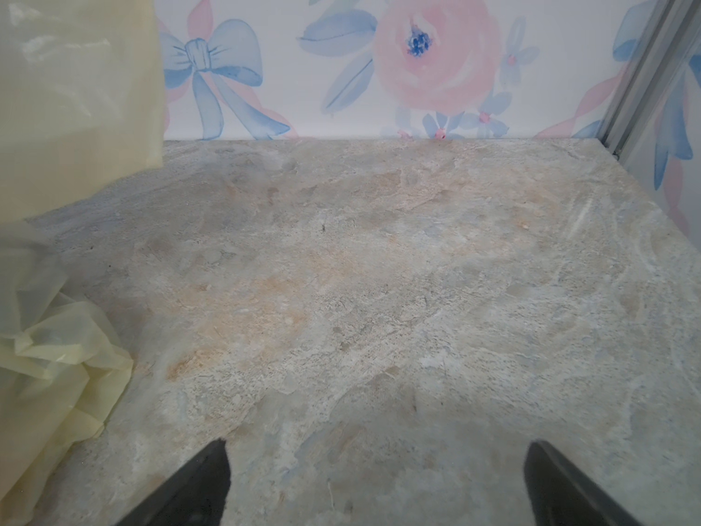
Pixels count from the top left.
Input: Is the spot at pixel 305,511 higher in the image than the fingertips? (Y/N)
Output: N.
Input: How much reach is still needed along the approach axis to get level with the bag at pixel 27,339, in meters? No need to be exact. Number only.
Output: 0.06
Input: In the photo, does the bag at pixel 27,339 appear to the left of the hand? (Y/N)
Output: Y.
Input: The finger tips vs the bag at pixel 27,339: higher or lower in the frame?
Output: Lower.
